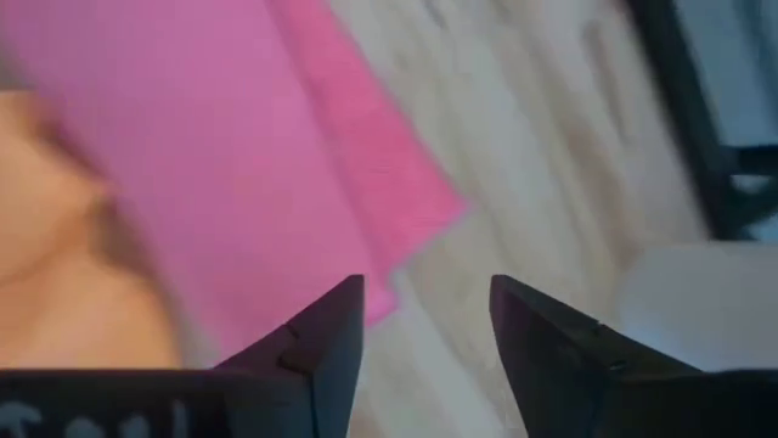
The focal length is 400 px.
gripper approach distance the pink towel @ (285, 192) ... 6 inches
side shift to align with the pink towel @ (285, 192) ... left by 3 inches
